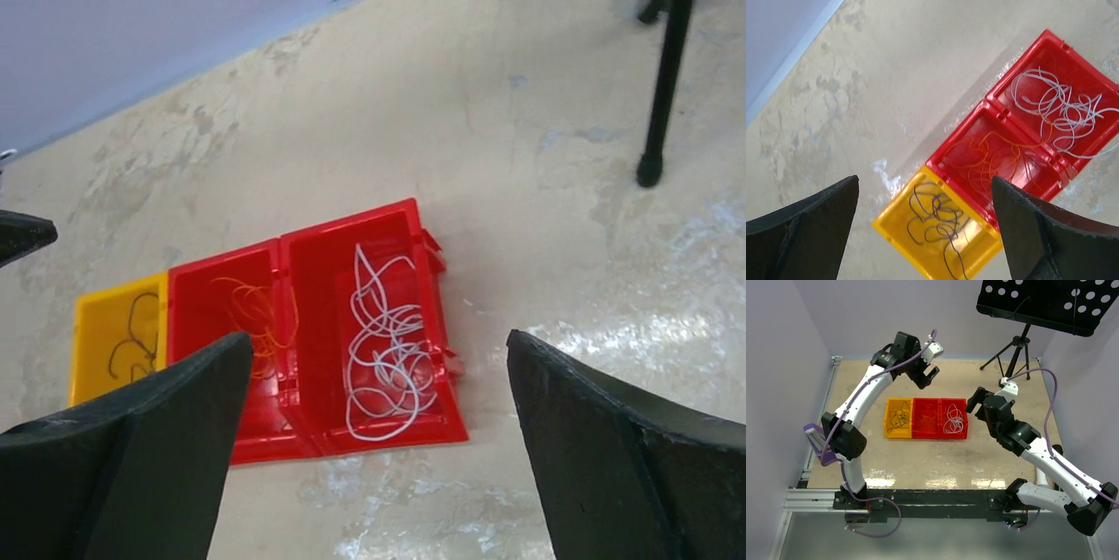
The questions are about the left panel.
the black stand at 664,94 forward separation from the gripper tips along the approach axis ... 20.8 cm
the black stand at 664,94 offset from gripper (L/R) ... right by 18.8 cm
